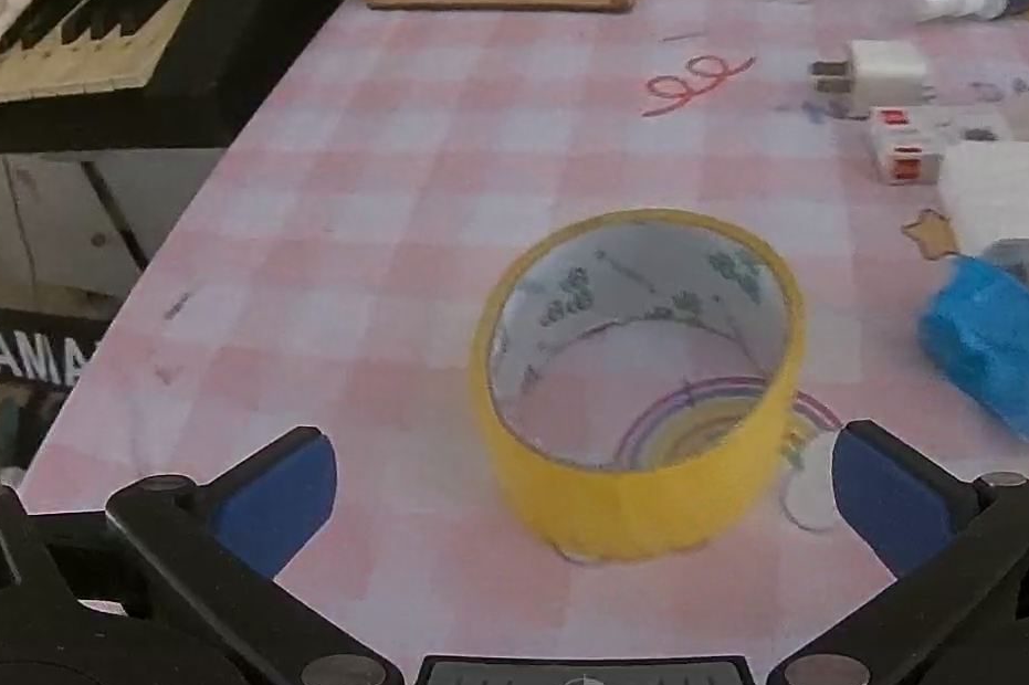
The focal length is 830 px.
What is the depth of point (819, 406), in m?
0.23
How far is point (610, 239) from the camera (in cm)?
23.3
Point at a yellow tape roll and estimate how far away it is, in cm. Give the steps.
Location: (626, 266)
Edge pixels: (600, 558), (663, 210)
Size in the image = √((663 - 600)² + (558 - 210)²) = 354 px
Real size ≈ 9.6 cm
Distance from the camera = focal length · real size / size in the image = 830 · 9.6 / 354 = 22.5 cm
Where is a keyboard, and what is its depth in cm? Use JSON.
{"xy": [122, 52], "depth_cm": 40.1}
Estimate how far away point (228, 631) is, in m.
0.06
